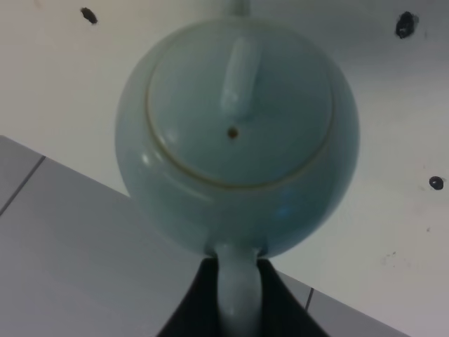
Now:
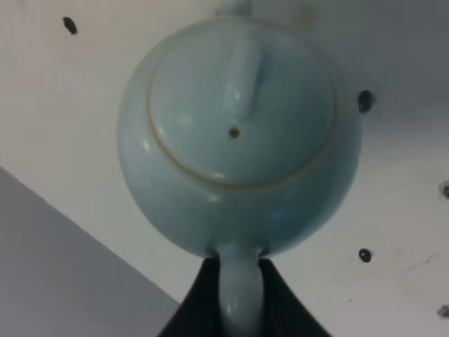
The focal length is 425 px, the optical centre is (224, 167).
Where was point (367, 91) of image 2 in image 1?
[408, 13]
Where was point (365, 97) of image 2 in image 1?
[407, 20]
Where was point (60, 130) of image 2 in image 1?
[107, 119]
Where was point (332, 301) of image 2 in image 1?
[408, 233]
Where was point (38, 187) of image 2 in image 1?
[101, 175]
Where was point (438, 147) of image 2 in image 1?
out of view
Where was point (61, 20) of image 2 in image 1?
[79, 11]
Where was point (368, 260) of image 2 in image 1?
[440, 187]
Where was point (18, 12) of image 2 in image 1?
[39, 15]
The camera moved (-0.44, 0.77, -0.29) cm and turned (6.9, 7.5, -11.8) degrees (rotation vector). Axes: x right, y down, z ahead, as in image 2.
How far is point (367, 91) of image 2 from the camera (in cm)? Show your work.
Match in image 1: (408, 13)
Lens distortion: small
With the camera's turn undone = (408, 13) rotated by (-6.9, -7.5, 11.8) degrees = (361, 106)
Disparity in y = 106 - 91 = 15 px
Pixels from centre = 106 - 167 = -61 px
Depth = (focal length * move down - pixels from centre * move ahead) / disparity = (425 * 0.77 - (-61) * (-0.29)) / 15 = (327.25 - 17.69) / 15 = 309.56 / 15 = 20.6 cm
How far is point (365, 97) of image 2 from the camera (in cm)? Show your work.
Match in image 1: (407, 20)
Lens distortion: small
With the camera's turn undone = (407, 20) rotated by (-6.9, -7.5, 11.8) degrees = (359, 112)
Disparity in y = 112 - 97 = 15 px
Pixels from centre = 112 - 167 = -55 px
Depth = (focal length * move down - pixels from centre * move ahead) / disparity = (425 * 0.77 - (-55) * (-0.29)) / 15 = (327.25 - 15.95) / 15 = 311.3 / 15 = 20.8 cm
